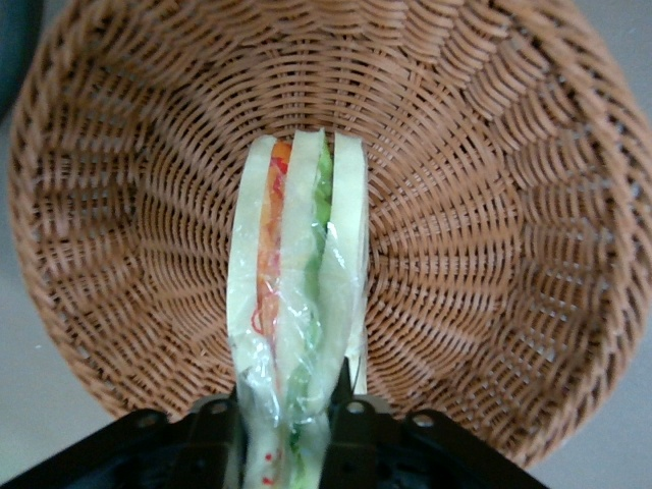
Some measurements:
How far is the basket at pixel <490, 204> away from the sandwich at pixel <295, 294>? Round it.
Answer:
0.12 m
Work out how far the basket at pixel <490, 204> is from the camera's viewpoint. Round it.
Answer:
0.19 m
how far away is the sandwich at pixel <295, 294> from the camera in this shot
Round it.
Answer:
0.13 m
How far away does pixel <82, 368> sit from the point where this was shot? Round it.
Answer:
0.22 m
